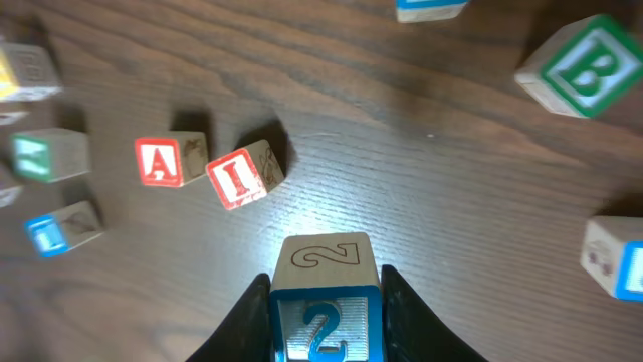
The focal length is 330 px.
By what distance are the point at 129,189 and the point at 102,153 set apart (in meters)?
0.033

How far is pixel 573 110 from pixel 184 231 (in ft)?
0.795

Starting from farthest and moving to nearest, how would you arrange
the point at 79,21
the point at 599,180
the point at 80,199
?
the point at 80,199 > the point at 79,21 > the point at 599,180

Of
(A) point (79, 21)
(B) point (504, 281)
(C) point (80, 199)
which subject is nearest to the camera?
(B) point (504, 281)

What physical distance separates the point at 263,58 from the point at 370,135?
0.253ft

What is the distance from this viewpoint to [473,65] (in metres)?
0.166

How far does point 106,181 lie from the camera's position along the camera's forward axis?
9.74 inches

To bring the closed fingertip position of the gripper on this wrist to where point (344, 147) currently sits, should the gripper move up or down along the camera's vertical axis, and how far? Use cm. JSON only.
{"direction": "up", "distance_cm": 5.4}

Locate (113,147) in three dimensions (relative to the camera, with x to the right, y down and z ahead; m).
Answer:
(-0.150, -0.023, 0.237)

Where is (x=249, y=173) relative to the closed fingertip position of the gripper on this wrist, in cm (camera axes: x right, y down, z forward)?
(-3.8, -3.8, 8.5)

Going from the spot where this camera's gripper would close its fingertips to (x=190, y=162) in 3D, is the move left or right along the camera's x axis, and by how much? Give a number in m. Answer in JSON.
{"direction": "left", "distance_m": 0.078}

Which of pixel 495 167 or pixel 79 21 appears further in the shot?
pixel 79 21

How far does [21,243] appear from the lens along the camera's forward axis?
292 mm

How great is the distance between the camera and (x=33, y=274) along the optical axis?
11.81 inches

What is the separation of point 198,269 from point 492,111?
225mm

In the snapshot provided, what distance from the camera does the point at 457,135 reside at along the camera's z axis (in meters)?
0.177

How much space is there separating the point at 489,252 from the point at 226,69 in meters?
0.191

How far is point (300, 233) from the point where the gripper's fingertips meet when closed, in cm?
12.4

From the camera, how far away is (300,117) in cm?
19.6

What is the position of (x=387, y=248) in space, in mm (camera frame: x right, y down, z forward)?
(43, 44, 205)

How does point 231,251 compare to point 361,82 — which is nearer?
point 361,82

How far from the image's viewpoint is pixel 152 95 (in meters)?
0.217

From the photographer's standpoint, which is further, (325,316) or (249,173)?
(249,173)

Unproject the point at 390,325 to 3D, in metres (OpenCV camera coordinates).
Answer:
(0.018, 0.037, 0.083)

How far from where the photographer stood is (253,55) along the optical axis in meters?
0.193

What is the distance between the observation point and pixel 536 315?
19.2 cm

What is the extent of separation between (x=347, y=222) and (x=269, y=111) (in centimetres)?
8.4
